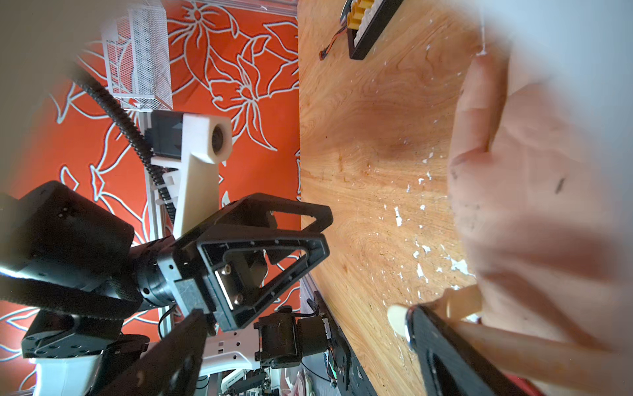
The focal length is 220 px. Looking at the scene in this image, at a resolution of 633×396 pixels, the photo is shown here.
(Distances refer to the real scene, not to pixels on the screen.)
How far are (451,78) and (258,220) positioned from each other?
19.0 centimetres

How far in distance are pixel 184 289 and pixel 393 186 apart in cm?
20.8

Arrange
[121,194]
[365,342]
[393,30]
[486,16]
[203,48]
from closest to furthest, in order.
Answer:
1. [486,16]
2. [393,30]
3. [365,342]
4. [121,194]
5. [203,48]

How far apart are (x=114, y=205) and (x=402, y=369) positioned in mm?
743

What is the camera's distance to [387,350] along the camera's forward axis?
0.265 metres

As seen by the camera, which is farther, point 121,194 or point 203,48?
point 203,48

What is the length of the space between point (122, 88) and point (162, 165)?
59.9 centimetres

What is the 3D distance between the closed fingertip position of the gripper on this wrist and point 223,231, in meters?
0.080

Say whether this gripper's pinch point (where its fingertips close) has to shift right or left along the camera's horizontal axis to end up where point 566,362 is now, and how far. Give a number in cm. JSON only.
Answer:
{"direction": "right", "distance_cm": 8.8}

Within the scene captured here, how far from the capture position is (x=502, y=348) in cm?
8.0

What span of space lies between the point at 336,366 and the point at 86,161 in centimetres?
75.8

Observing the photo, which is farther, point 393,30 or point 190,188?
point 393,30

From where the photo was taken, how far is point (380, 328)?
277 millimetres

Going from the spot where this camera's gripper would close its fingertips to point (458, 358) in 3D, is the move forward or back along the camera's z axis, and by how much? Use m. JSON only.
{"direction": "back", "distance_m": 0.027}

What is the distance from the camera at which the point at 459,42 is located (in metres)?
0.160

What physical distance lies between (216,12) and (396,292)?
809mm

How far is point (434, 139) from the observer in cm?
18.6

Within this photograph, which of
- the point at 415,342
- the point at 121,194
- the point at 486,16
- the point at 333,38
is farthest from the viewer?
the point at 121,194

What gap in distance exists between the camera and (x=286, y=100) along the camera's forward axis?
72.5 cm

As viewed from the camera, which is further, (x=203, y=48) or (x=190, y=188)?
(x=203, y=48)

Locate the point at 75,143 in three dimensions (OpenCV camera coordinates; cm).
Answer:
(-60.3, -11.9, 56.9)

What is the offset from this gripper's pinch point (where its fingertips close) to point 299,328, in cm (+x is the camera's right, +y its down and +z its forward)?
(-2.0, 20.2, 34.9)

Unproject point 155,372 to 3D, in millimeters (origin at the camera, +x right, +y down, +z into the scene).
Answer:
(-45, 49, 65)

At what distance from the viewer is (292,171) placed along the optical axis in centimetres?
74.7

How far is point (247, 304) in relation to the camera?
14.4 centimetres

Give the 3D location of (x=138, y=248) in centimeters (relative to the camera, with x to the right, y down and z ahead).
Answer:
(-15.3, 4.6, 19.9)

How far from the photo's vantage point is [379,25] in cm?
24.3
